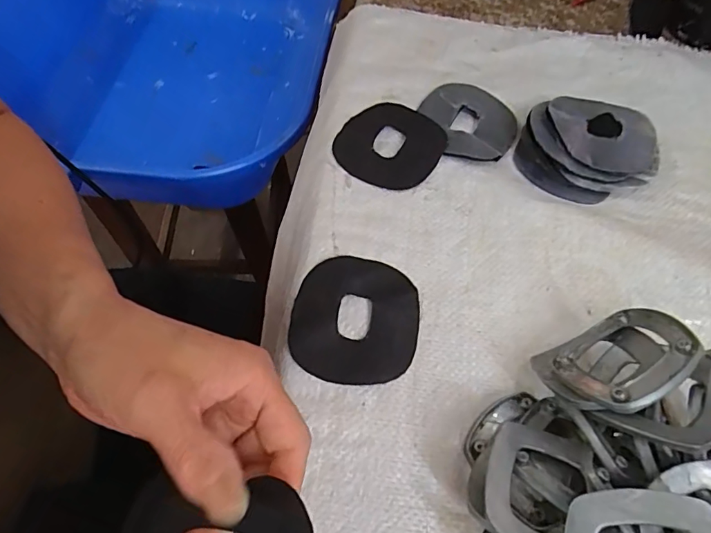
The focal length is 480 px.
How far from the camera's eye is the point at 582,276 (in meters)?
0.320

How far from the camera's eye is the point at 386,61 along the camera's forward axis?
0.421 metres

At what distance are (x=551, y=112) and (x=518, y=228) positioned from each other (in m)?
0.104

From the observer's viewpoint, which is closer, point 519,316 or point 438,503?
point 438,503

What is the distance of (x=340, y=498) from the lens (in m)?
0.246

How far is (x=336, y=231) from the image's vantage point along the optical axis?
1.069 ft

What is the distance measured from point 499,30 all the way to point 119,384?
1.454 ft

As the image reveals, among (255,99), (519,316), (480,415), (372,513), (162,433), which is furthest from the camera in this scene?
(255,99)

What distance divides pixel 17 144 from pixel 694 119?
0.495m

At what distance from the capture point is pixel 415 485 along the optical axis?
0.820ft

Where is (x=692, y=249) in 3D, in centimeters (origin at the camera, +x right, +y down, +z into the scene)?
(22.9, -1.1, 32.8)

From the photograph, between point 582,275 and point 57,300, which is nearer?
point 57,300

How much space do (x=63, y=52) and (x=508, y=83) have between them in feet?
2.430

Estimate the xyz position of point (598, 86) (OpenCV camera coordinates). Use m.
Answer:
(0.219, -0.162, 0.434)

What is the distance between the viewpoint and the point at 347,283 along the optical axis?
0.998 ft

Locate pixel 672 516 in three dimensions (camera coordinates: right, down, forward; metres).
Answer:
(0.127, 0.100, 0.194)

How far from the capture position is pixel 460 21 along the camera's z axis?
456 mm

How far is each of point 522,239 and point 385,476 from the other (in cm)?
18.0

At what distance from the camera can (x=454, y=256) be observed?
322mm

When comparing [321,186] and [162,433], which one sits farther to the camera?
[321,186]

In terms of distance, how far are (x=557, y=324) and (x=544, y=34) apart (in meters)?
0.302

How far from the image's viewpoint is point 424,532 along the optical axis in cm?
24.0

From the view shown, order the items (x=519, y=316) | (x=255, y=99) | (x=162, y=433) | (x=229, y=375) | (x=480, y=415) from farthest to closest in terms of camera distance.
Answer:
(x=255, y=99) > (x=519, y=316) > (x=480, y=415) > (x=229, y=375) > (x=162, y=433)
